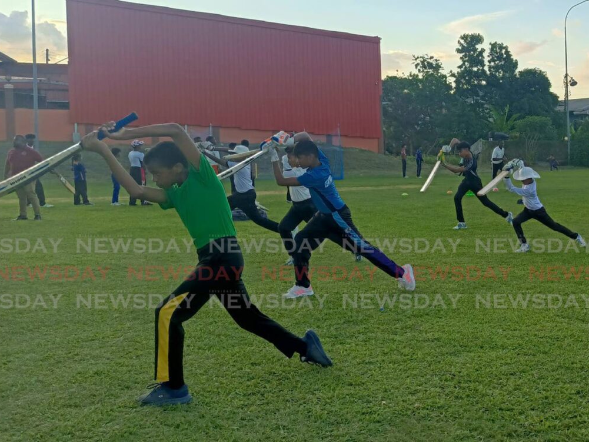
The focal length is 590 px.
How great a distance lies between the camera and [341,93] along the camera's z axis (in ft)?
141

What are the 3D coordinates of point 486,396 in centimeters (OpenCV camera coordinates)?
(126, 116, 390)

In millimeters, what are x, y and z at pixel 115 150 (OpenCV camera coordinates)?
(-5198, -2052, 17242)

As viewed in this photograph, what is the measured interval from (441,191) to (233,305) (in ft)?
64.2

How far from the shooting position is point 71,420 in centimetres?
369

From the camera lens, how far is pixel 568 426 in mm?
3475

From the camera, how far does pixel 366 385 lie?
4.15m

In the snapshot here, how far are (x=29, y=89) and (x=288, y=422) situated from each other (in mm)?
41662

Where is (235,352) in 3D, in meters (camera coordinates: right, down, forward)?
(-0.49, 1.08, 4.87)

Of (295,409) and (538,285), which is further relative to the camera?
(538,285)

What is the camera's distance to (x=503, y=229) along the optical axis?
11842 millimetres

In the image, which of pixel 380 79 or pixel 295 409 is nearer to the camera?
pixel 295 409

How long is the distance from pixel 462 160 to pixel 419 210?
3751 mm

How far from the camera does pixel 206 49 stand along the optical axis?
3868cm

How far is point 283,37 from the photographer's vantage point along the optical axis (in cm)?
4122

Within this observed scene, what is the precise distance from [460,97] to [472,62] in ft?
13.7

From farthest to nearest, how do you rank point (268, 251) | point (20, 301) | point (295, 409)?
point (268, 251), point (20, 301), point (295, 409)

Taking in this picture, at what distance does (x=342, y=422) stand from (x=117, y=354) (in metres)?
2.17

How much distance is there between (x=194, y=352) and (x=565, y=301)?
3.92m

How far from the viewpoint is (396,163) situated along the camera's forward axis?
42448mm

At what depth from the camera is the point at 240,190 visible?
10131 millimetres

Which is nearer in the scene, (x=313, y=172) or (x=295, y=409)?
(x=295, y=409)

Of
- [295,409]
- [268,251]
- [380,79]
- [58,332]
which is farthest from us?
[380,79]
